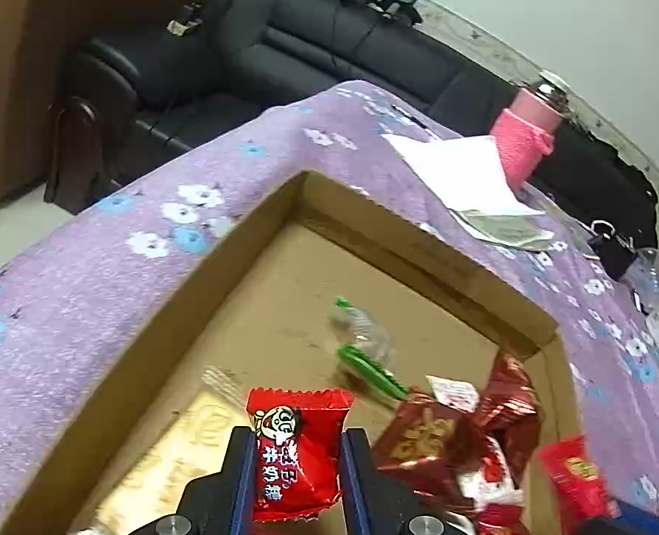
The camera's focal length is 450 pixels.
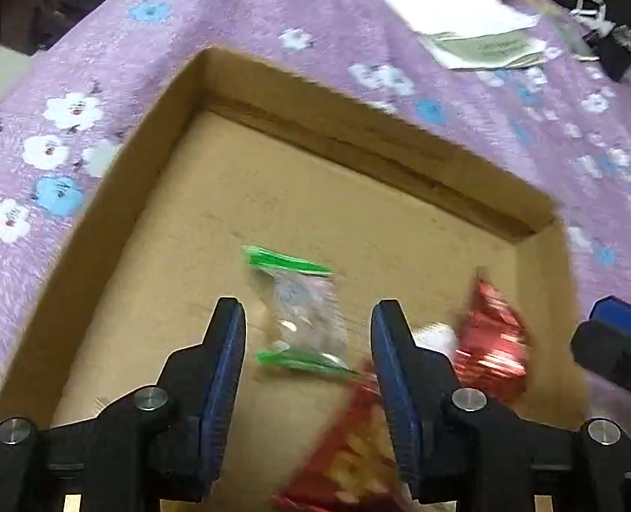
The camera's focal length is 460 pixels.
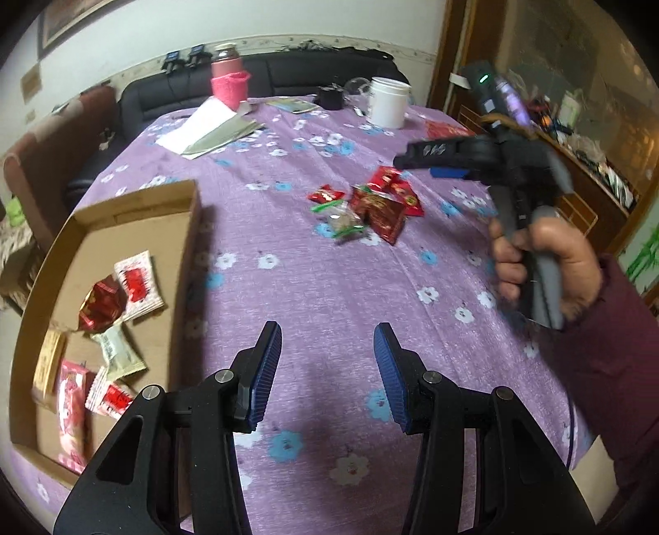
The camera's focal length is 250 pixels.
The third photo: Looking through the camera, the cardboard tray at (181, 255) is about eighteen centimetres away.
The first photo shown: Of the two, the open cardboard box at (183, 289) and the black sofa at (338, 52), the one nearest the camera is the open cardboard box.
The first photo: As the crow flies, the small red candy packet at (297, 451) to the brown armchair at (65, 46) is one hundred thirty-two centimetres.
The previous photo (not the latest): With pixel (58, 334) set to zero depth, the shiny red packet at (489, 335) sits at five centimetres.
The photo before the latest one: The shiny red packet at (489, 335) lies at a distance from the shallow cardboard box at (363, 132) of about eleven centimetres.
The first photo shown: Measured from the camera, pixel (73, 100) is one hundred eight centimetres away.
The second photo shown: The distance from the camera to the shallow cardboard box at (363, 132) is twenty-one centimetres.
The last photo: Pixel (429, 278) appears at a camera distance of twenty-three centimetres.
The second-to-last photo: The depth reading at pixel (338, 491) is thirteen centimetres.
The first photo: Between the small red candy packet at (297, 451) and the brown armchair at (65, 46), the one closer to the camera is the small red candy packet.
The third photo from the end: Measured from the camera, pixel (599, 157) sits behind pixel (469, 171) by ninety-three centimetres.
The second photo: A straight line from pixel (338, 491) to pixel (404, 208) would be fifteen centimetres long.
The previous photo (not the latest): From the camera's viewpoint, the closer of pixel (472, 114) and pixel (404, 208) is pixel (404, 208).
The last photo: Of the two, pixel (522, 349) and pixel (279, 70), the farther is pixel (279, 70).
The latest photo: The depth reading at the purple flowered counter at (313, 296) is twenty-one centimetres.
